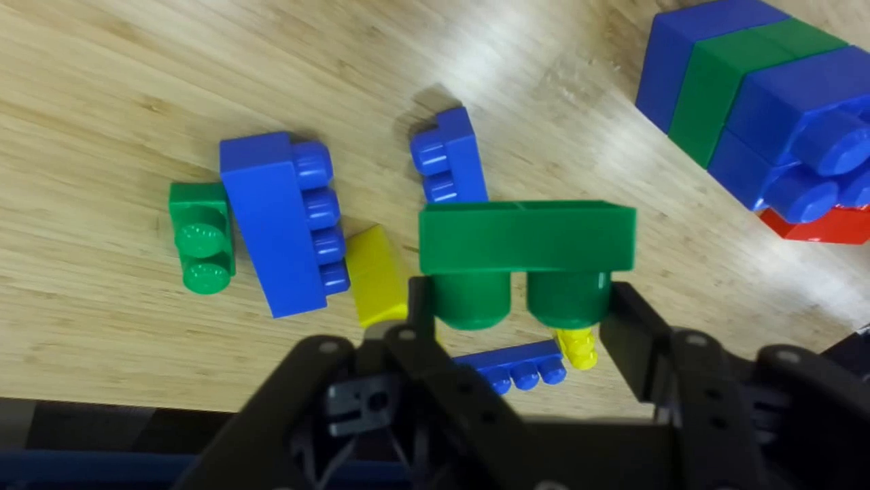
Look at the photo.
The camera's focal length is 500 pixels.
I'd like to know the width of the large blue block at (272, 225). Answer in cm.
Looks like 5.7 centimeters.
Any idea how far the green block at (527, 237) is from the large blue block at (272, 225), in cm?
19.4 centimeters
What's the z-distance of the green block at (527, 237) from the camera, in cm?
Roughly 13.5 centimeters.
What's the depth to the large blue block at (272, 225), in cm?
The camera is 28.8 centimeters from the large blue block at (272, 225).
